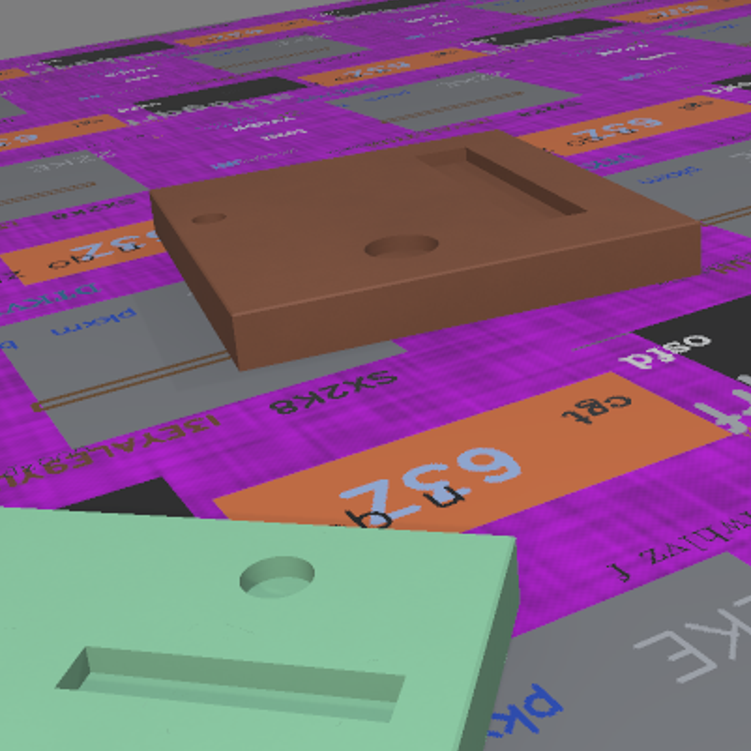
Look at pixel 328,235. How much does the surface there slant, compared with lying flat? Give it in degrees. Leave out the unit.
0
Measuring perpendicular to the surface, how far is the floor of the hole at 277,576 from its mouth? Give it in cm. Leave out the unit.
0.4
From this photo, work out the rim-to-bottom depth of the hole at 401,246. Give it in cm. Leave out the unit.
0.4
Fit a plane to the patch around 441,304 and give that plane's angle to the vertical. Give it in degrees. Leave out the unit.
0
